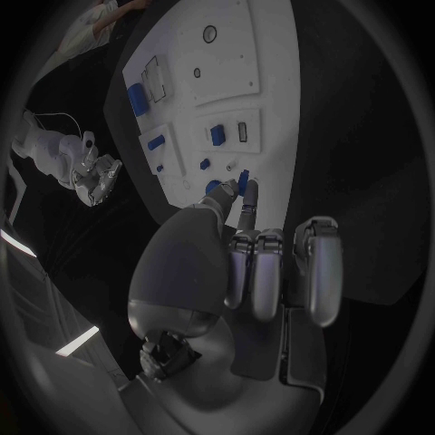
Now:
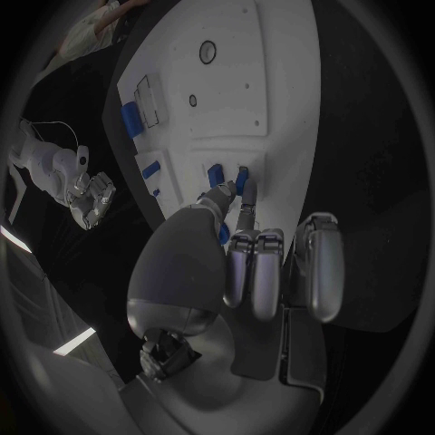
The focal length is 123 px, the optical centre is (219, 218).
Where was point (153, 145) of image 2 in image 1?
[158, 121]
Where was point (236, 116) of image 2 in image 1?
[234, 81]
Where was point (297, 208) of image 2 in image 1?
[292, 157]
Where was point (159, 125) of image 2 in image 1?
[165, 100]
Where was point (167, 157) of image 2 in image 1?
[171, 129]
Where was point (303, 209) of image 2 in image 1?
[297, 158]
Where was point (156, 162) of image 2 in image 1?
[161, 136]
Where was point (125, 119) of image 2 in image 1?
[132, 98]
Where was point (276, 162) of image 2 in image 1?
[269, 116]
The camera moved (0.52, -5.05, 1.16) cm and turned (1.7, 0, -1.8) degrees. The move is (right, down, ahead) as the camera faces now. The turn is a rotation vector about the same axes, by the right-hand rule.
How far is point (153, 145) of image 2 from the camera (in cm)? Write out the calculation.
Same point in image 1: (158, 121)
Lens distortion: too large to triangulate
Estimated depth ≈ 22.0 cm
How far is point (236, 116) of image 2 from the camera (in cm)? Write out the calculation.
Same point in image 1: (234, 81)
Lens distortion: too large to triangulate
Estimated depth ≈ 11.0 cm
